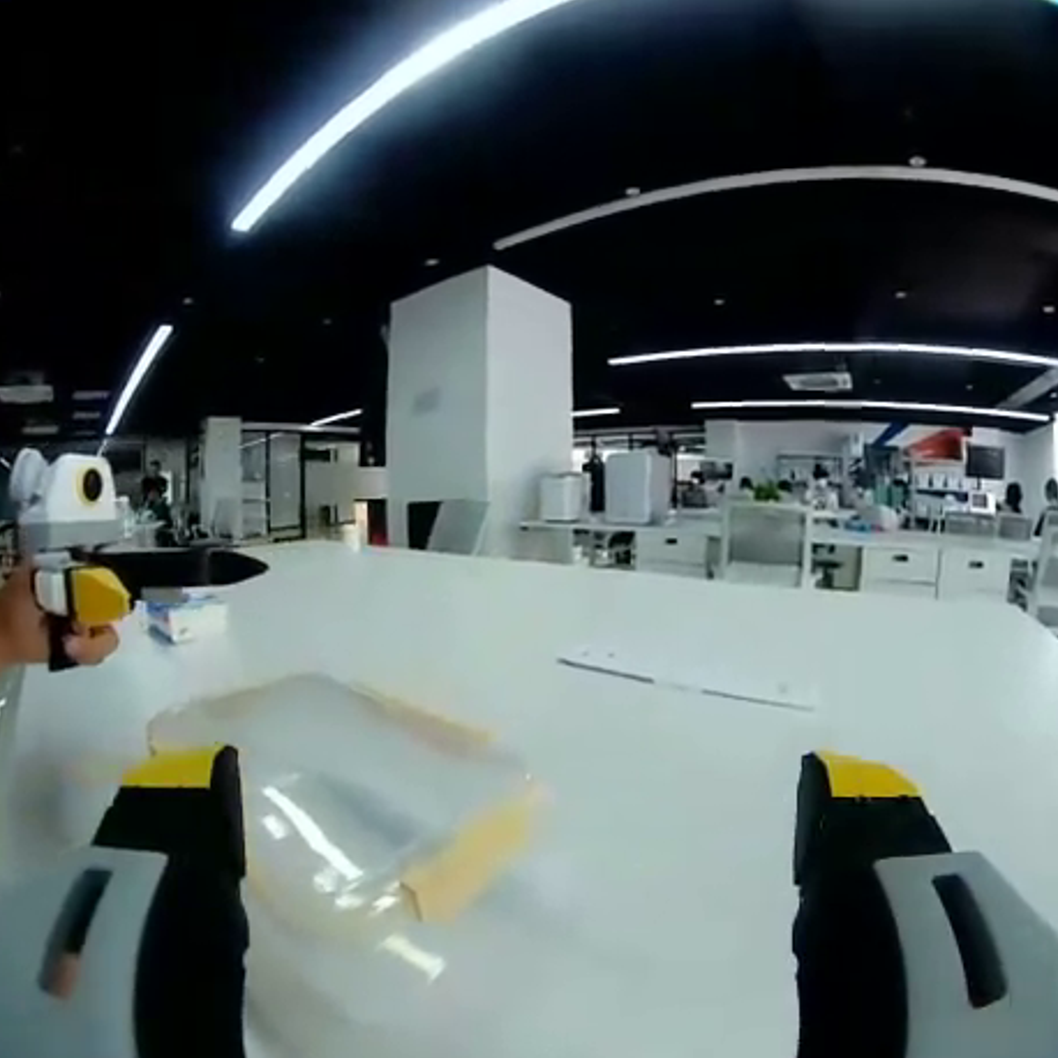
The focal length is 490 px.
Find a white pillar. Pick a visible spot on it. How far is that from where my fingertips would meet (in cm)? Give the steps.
Where the fingertips would meet: pixel (563, 747), depth ≈ 12.8 cm
White pillar: pixel (479, 412), depth ≈ 322.1 cm
Ahead = object depth - fingertip depth = 322.1 - 12.8 = 309.3 cm
Right of the fingertips ≈ -30.7 cm
Down from the fingertips ≈ -97.6 cm
Total distance = √(ahead² + right² + down²) = √(309.3² + (-30.7)² + (-97.6)²) = 325.8 cm
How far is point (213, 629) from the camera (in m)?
0.63
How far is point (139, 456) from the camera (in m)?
4.81
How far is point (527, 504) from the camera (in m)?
3.48
